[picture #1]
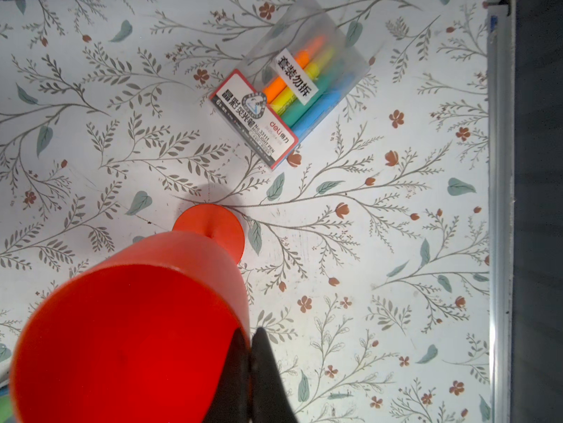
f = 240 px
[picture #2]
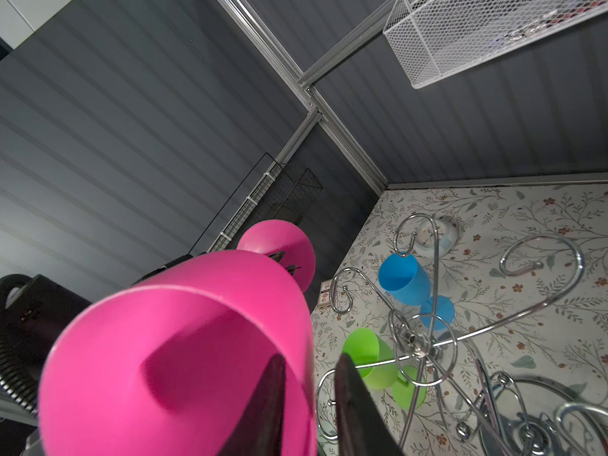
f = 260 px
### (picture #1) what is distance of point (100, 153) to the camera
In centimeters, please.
22.9 cm

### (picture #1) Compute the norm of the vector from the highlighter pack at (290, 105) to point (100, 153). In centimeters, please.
20.6 cm

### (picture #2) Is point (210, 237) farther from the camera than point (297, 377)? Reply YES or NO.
YES

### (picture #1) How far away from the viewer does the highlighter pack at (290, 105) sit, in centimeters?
23.9 cm

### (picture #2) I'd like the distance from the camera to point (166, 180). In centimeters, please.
68.1 cm

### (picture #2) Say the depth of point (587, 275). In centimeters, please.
41.2 cm

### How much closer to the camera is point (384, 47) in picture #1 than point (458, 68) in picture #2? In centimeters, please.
10.7 cm

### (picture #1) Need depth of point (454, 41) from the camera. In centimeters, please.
27.5 cm

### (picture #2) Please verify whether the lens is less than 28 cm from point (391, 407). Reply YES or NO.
NO

